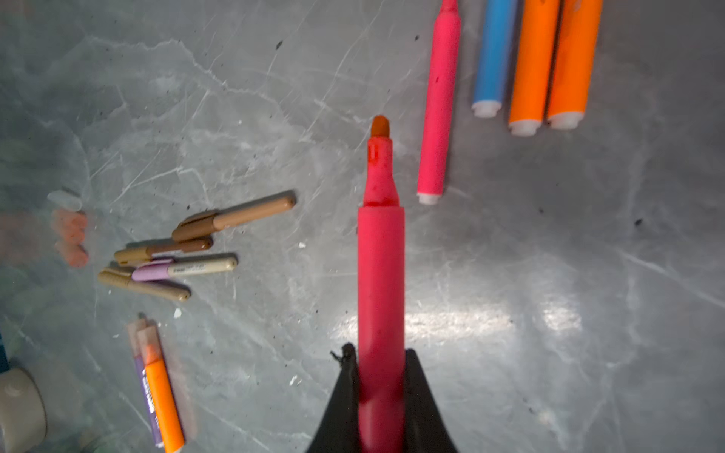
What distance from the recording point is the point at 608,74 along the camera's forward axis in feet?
0.419

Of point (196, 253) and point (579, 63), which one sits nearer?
point (579, 63)

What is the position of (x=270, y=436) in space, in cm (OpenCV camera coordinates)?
(-10.0, 19.0, 23.6)

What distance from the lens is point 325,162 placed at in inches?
7.37

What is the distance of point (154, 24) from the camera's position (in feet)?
0.760

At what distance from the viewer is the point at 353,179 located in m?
0.181

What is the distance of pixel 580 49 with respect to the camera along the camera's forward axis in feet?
0.389

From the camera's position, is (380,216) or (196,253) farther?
(196,253)

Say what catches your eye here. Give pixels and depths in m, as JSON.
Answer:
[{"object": "red-pink pen", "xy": [380, 255], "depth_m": 0.074}]

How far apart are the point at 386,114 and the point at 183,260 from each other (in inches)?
9.38

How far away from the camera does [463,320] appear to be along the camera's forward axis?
0.166 meters

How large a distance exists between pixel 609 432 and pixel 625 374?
3.4cm

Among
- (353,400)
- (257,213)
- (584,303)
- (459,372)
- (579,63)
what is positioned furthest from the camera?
(257,213)

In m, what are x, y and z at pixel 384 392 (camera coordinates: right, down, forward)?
(0.002, 0.049, 0.077)

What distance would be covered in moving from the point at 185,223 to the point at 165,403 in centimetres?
18.9

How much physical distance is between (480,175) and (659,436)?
0.536 feet

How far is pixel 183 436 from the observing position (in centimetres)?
28.2

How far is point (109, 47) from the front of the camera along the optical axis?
0.256 m
